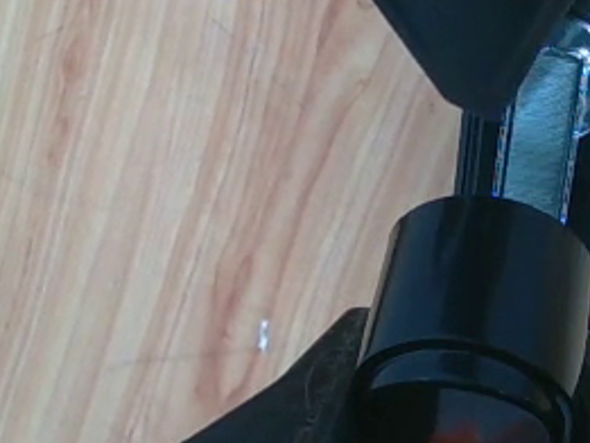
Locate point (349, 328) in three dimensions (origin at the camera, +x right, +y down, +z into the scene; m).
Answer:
(0.009, 0.017, 0.138)

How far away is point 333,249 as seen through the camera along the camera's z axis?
0.248 meters

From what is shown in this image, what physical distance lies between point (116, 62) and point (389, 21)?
5.49 inches

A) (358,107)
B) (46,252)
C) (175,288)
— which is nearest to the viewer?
(358,107)

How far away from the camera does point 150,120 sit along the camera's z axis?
273mm

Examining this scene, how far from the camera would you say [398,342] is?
0.112 metres

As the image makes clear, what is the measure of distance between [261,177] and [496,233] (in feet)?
0.455

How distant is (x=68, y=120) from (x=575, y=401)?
213 millimetres

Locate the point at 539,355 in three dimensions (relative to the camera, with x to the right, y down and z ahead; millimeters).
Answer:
(31, 17, 110)

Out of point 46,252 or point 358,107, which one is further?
point 46,252

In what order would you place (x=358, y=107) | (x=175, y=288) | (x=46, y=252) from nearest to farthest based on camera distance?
(x=358, y=107) → (x=175, y=288) → (x=46, y=252)

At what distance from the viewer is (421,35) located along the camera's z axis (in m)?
0.153

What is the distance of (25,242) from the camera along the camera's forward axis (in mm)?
307

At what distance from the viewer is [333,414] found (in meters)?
0.101

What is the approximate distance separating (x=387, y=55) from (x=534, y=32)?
0.093 meters

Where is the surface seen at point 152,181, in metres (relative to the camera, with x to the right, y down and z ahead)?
(-0.041, -0.012, 0.276)

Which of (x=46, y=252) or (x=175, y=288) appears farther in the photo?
(x=46, y=252)

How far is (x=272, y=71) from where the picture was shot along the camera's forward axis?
24.8cm

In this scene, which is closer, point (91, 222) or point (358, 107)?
point (358, 107)

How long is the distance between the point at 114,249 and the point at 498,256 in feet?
0.615

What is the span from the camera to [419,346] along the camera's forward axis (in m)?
0.111

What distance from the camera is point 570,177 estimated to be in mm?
196

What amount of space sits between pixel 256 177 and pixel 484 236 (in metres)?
0.140
